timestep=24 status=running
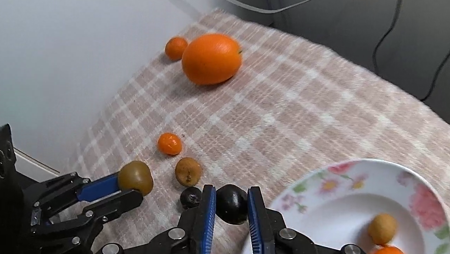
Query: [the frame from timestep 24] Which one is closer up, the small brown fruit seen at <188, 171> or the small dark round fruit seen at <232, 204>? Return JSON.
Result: {"value": "small dark round fruit"}
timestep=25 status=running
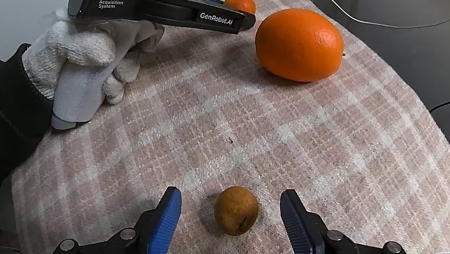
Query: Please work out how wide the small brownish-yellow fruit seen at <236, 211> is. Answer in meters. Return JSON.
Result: {"value_m": 0.03}
